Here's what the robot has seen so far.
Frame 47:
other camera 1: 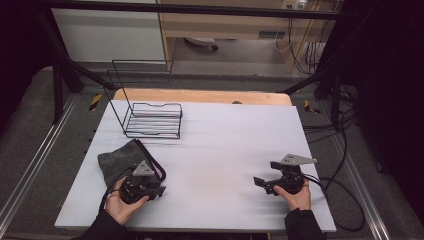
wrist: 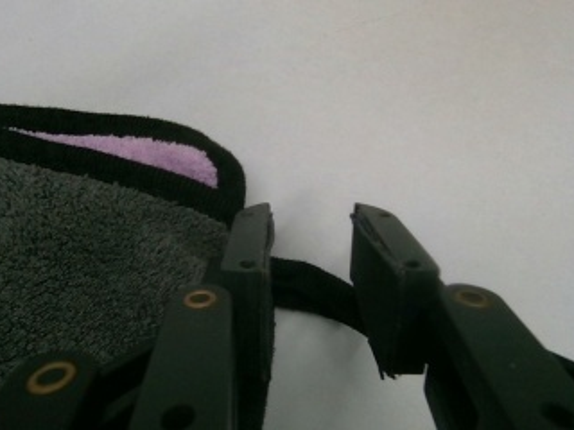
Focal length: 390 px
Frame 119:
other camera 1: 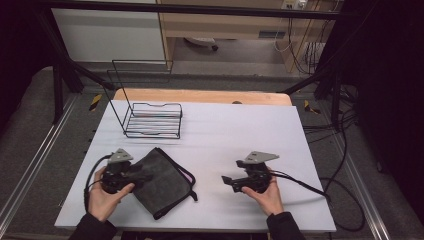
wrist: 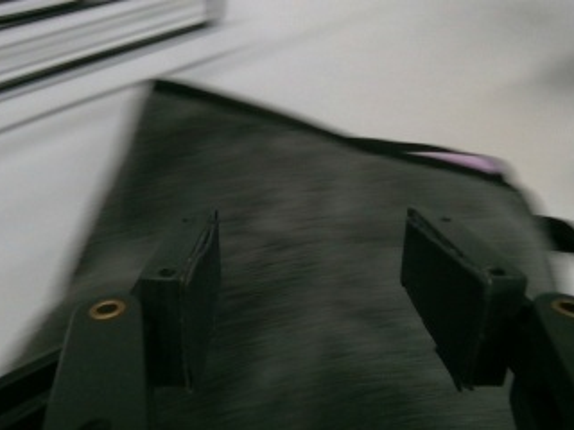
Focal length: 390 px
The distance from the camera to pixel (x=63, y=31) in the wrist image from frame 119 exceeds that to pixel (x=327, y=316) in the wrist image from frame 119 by 0.07 m.
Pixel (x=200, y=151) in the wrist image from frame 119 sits 0.19 m from the camera.
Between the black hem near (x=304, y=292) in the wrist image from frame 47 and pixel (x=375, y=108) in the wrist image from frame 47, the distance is 0.08 m.
